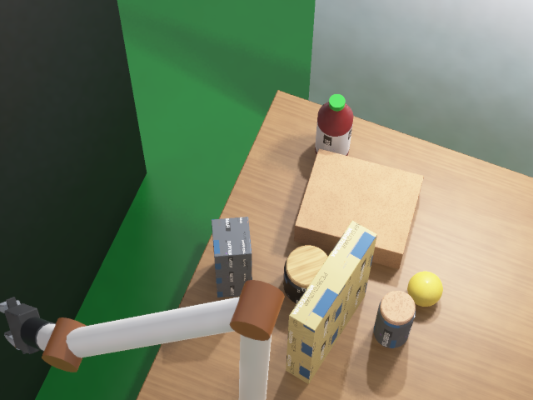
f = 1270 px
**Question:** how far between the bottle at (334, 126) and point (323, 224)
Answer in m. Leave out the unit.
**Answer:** 0.19

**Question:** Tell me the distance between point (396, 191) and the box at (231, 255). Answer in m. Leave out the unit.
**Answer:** 0.39

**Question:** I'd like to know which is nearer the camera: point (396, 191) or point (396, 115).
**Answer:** point (396, 191)

